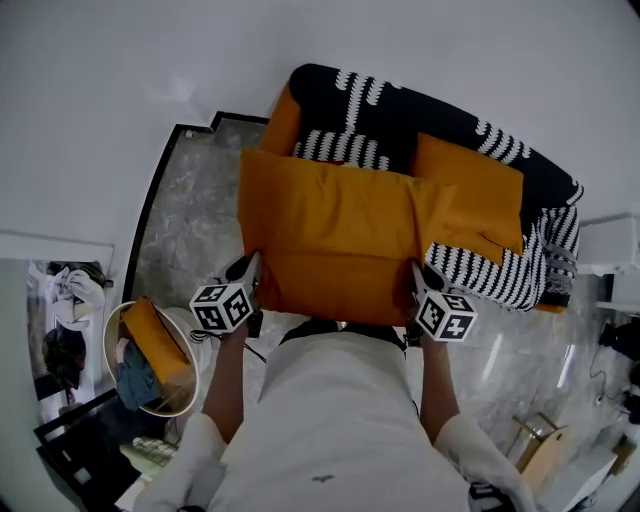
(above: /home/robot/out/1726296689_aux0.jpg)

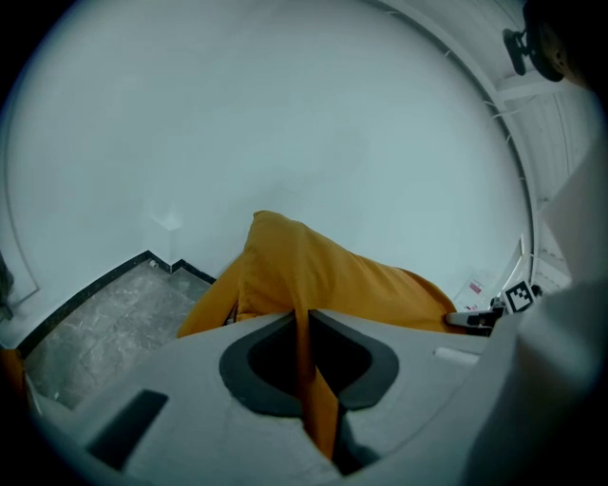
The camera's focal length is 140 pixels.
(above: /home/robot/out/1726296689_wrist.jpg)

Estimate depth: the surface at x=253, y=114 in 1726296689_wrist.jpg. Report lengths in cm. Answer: 60.4 centimetres
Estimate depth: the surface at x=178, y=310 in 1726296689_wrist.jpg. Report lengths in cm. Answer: 72.2 centimetres
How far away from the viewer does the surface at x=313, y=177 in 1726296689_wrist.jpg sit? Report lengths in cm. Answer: 74.3 centimetres
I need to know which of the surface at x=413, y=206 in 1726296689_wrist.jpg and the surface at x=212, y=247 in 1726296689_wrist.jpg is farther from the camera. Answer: The surface at x=212, y=247 in 1726296689_wrist.jpg
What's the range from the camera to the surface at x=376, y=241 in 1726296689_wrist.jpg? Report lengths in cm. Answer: 87.5 centimetres
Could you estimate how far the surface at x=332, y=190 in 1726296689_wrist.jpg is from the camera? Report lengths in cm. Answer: 76.6 centimetres
